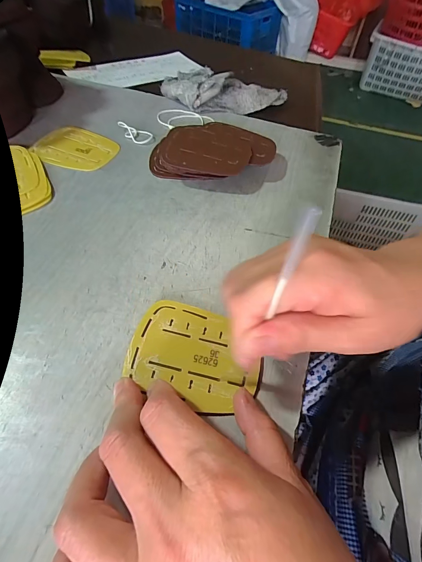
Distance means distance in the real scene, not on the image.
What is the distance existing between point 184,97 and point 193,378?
0.363m

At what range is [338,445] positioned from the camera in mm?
265

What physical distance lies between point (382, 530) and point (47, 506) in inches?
7.85

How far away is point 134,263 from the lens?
260 millimetres

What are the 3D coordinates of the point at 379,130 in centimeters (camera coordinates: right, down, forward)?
(109.1, -97.6, 207.6)

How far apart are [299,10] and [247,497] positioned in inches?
112.46

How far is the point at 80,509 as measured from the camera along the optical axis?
0.130 metres

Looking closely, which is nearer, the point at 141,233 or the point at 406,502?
the point at 406,502

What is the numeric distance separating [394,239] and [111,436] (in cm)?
134.4

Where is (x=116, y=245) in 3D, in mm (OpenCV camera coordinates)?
(-80, -30, 270)

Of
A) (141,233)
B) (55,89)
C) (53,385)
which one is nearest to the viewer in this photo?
(53,385)

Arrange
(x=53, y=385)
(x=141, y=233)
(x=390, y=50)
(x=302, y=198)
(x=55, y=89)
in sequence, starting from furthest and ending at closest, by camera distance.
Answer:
(x=390, y=50) → (x=55, y=89) → (x=302, y=198) → (x=141, y=233) → (x=53, y=385)

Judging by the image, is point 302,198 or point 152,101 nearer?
point 302,198

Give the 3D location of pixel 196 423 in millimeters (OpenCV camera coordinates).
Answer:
(-6, 63, 140)

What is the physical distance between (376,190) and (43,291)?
77.46 inches

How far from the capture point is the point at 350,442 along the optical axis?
25.5 cm

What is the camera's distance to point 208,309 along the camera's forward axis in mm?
237

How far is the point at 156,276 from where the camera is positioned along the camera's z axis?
0.831 ft

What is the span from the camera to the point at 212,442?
13.3 cm

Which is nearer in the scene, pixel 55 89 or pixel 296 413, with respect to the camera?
pixel 296 413

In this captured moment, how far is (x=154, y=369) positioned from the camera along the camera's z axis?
0.204 m

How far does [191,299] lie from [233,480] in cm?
13.7

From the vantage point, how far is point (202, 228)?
0.289 meters
